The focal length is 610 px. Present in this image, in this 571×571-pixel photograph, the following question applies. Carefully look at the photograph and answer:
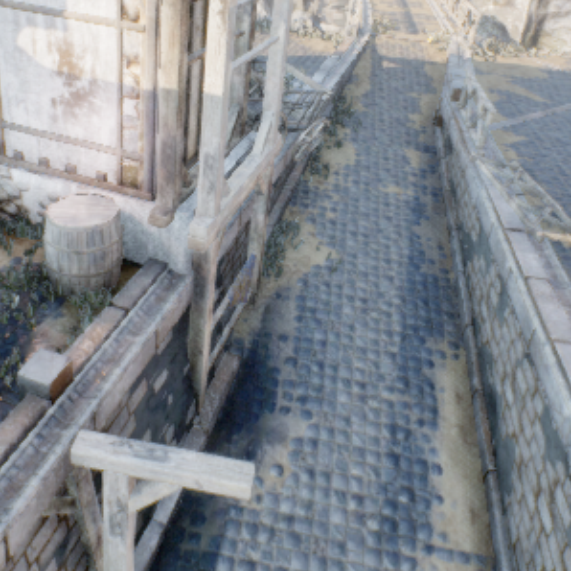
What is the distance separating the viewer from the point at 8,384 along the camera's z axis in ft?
22.8

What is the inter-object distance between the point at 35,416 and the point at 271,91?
608cm

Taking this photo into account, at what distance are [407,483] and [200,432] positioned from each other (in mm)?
3295

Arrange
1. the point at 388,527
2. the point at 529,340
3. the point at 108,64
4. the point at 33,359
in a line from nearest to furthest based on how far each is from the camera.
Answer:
the point at 33,359
the point at 108,64
the point at 529,340
the point at 388,527

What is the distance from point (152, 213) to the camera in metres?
8.14

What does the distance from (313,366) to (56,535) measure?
18.4ft

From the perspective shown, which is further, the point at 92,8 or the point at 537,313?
the point at 537,313

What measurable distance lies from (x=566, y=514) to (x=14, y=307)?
278 inches

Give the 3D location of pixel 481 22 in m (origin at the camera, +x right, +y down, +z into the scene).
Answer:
(12.34, -16.59, 36.53)

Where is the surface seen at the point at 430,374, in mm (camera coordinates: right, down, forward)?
(2594, 1470, 11833)

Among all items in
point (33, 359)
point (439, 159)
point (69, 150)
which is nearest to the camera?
point (33, 359)

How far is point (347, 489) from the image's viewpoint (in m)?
10.2

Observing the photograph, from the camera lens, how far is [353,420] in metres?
11.0

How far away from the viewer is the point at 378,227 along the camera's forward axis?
14.5 metres

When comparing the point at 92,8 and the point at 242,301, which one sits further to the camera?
the point at 242,301

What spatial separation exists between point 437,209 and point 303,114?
15.1 ft

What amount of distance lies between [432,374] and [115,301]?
6296 mm

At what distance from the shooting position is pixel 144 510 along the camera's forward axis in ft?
29.6

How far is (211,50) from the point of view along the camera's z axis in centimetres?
687

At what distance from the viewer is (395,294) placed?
1310 centimetres

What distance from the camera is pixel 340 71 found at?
1780 cm

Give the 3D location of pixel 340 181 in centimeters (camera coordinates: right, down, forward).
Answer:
(139, -277, 1558)

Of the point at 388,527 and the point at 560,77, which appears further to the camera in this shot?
the point at 560,77
